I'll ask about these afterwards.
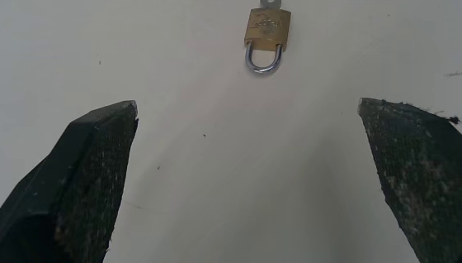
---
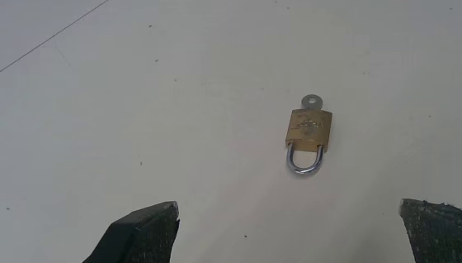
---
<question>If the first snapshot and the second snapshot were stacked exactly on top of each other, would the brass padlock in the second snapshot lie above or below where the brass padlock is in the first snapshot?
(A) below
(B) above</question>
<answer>(A) below</answer>
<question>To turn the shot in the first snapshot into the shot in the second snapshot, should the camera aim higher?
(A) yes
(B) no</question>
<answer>(A) yes</answer>
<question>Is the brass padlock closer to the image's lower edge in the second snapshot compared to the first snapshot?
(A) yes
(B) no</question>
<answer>(A) yes</answer>
